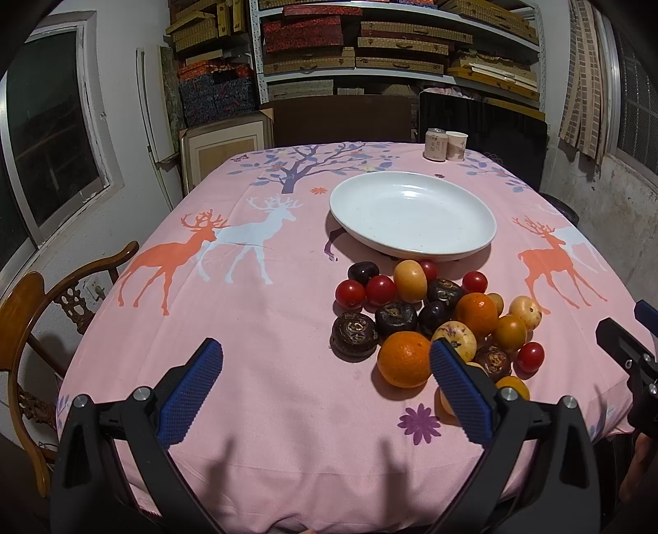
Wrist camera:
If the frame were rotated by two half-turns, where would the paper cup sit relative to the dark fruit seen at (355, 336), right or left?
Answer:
right
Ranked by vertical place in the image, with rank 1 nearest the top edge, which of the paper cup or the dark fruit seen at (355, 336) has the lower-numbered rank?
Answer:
the paper cup
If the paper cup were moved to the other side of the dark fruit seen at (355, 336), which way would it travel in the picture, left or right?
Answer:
left
